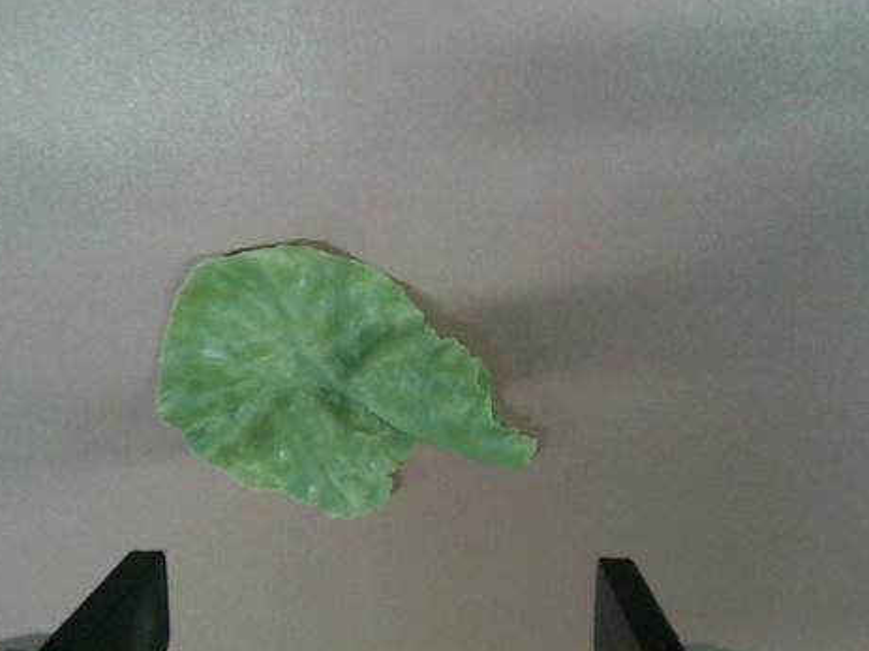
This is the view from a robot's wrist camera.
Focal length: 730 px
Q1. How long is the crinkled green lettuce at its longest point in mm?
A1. 149 millimeters

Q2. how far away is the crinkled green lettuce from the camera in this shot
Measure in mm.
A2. 280 millimeters

